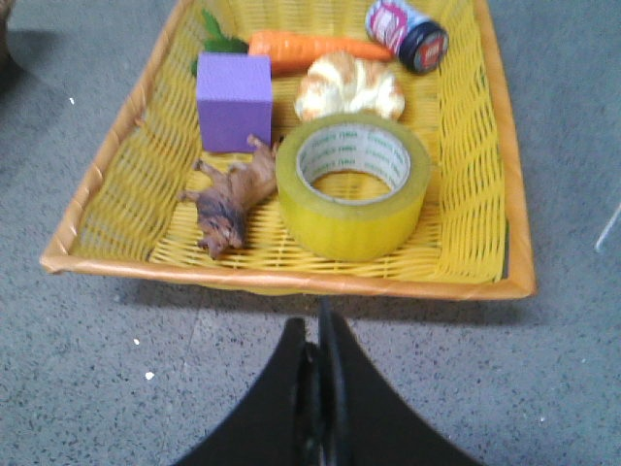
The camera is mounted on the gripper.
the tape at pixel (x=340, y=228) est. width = 10 cm.
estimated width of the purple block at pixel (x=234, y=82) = 6 cm.
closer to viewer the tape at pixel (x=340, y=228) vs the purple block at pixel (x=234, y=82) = The tape.
